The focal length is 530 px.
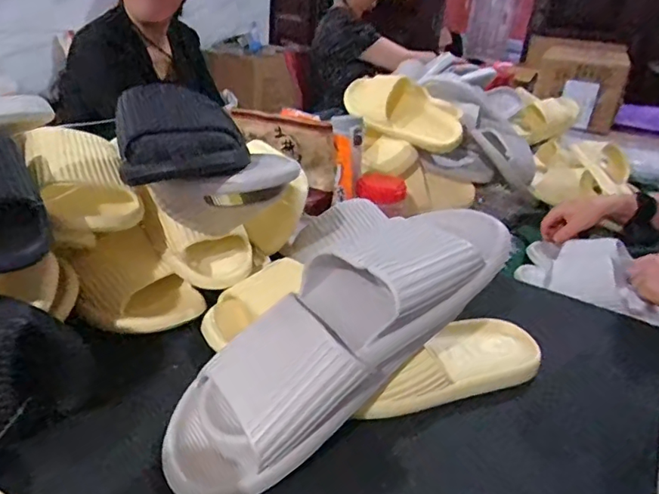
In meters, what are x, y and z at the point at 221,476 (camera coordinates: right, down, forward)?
(-0.075, 0.158, 0.367)

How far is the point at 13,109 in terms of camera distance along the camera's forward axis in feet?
1.675

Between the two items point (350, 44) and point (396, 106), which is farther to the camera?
point (350, 44)

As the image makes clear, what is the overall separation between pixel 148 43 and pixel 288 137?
2.299 ft

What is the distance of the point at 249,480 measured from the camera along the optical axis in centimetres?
36.3

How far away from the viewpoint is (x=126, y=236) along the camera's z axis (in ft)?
1.880

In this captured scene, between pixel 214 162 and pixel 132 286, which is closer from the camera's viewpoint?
pixel 214 162

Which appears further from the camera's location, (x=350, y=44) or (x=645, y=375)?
(x=350, y=44)

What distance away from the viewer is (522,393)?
0.514m

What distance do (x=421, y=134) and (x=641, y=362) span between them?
0.646 metres

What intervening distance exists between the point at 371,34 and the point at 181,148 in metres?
1.903

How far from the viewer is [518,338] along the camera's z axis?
21.12 inches

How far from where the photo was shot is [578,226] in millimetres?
1059

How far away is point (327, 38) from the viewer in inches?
88.48

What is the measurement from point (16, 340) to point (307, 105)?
7.463ft

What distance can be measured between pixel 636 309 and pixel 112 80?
1.297 meters

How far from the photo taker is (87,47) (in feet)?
4.445

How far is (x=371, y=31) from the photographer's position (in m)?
2.148

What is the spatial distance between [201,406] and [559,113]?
1576mm

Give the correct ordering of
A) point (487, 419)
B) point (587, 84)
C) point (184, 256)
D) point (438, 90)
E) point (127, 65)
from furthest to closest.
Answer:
point (587, 84)
point (127, 65)
point (438, 90)
point (184, 256)
point (487, 419)

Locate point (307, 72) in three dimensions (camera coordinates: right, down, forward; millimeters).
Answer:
(-99, -790, 2414)

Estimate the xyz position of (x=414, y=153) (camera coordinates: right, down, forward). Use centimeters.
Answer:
(16.5, -18.2, 104.3)

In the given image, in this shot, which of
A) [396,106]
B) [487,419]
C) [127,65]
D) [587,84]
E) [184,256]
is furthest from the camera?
[587,84]
